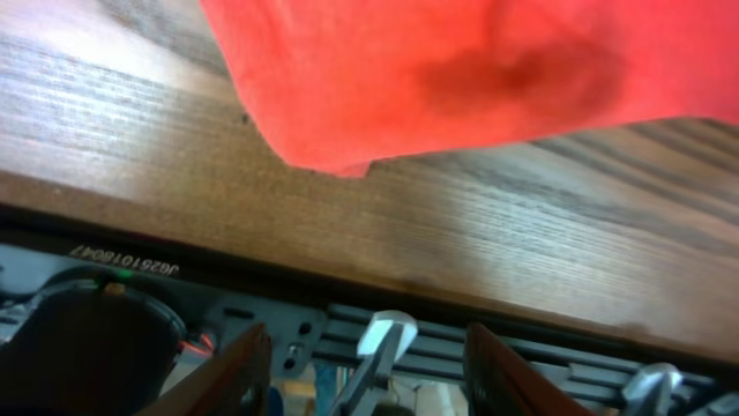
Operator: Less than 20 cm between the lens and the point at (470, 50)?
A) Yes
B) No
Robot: A
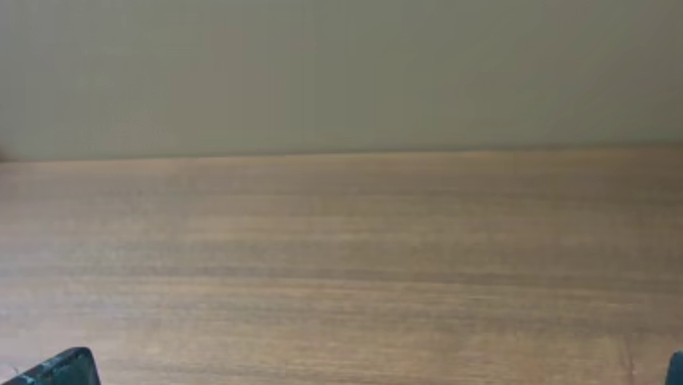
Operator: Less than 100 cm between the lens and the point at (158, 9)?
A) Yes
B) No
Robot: A
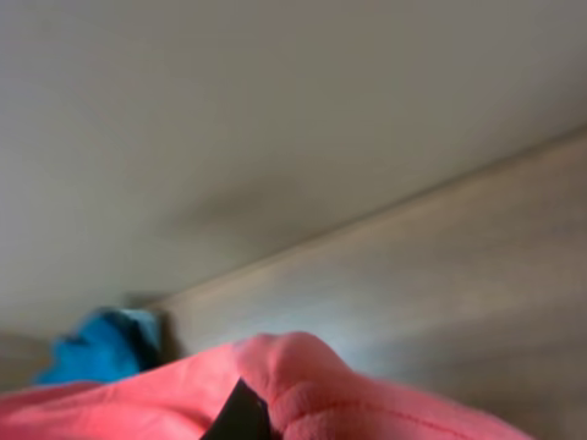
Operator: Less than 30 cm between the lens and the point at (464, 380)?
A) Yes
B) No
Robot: B
